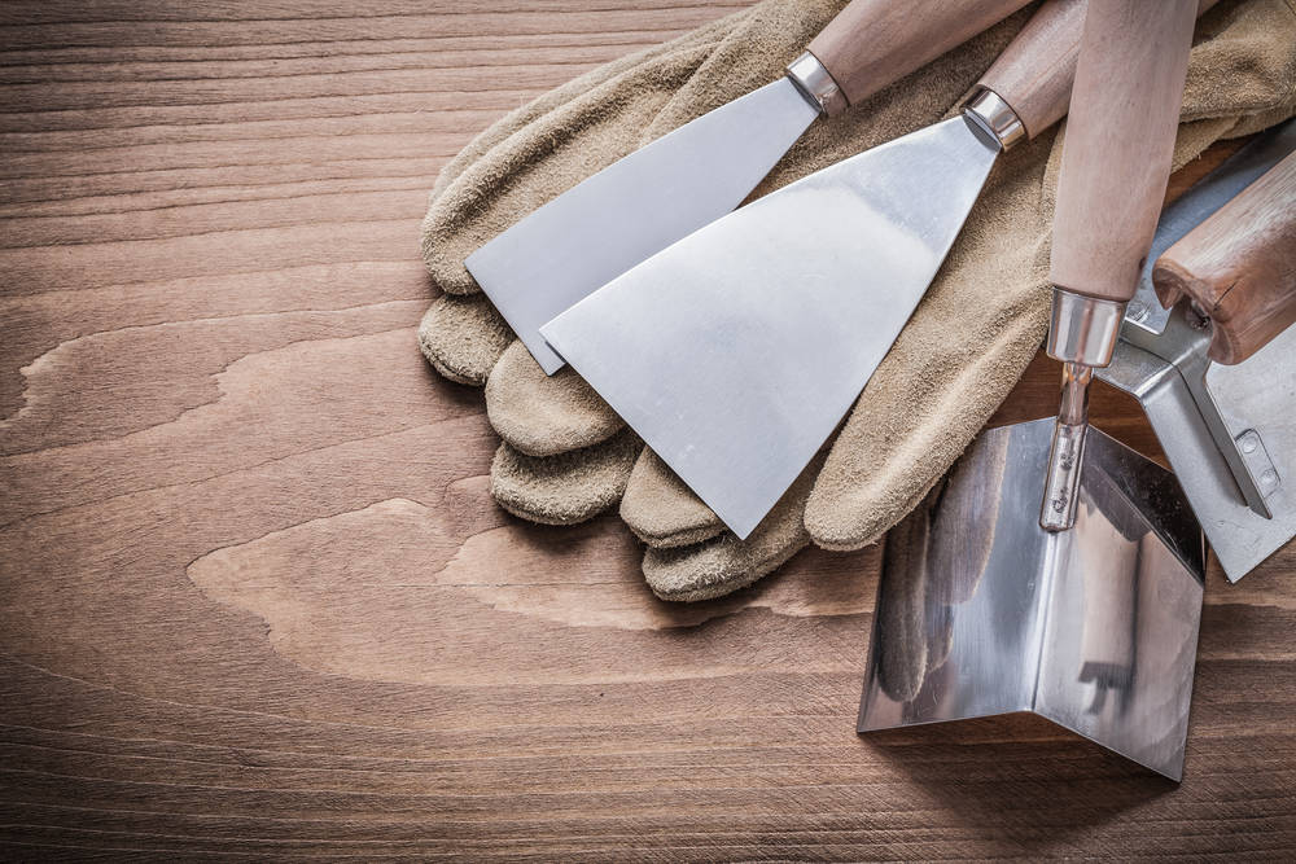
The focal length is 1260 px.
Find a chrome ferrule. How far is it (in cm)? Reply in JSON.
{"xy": [1084, 328], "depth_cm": 30.3}
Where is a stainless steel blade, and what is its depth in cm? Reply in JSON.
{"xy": [774, 316], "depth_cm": 34.8}
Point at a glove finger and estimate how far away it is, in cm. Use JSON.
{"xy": [554, 150], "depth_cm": 36.8}
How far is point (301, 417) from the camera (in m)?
0.360
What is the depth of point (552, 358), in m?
0.348
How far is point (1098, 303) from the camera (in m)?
0.300
